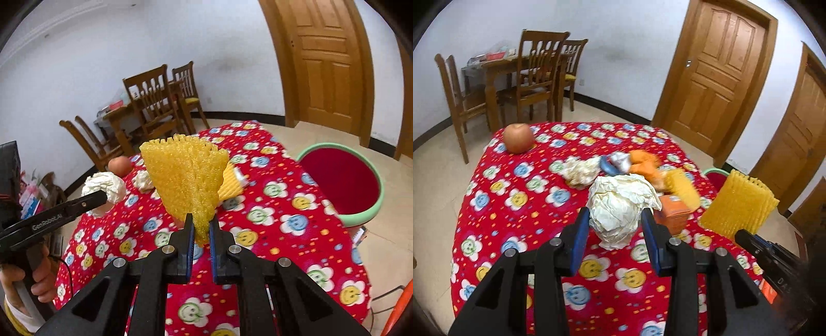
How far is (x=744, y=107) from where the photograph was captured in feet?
3.901

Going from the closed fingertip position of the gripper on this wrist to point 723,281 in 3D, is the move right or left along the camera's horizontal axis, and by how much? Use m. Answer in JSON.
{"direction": "right", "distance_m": 0.044}

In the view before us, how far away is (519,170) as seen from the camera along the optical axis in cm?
26.5

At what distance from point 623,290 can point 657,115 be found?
1.773 m

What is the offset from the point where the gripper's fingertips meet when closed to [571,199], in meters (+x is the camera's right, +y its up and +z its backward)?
(-0.075, -0.011, -0.119)

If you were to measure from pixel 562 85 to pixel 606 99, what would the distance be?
2.429ft

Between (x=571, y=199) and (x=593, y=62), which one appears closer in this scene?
(x=571, y=199)

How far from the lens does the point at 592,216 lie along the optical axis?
10.4 centimetres

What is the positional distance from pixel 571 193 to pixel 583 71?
213.8 centimetres

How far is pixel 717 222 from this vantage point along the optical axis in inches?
5.76

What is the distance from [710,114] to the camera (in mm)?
1535

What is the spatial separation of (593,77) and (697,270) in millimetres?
2210

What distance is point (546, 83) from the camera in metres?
1.037

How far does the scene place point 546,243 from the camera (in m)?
0.069

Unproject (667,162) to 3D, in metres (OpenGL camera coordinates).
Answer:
(0.127, 0.021, -0.390)

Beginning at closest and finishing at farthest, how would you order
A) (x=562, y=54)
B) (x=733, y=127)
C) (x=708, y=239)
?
(x=708, y=239), (x=562, y=54), (x=733, y=127)

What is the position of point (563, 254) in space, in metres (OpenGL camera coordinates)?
(-0.027, -0.041, -0.067)

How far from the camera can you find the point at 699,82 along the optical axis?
1.426 meters

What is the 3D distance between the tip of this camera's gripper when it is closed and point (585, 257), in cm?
10.2

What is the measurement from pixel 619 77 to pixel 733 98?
1.356 m

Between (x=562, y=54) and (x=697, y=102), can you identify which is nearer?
(x=562, y=54)

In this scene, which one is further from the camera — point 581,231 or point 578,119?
point 578,119

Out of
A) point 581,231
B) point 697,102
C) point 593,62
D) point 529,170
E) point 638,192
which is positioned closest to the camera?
point 581,231

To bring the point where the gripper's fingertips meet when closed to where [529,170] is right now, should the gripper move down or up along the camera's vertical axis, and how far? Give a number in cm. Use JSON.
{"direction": "up", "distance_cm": 3.6}

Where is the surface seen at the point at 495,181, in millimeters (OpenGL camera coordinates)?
(-225, -19, -230)

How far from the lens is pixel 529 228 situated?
19.3 cm
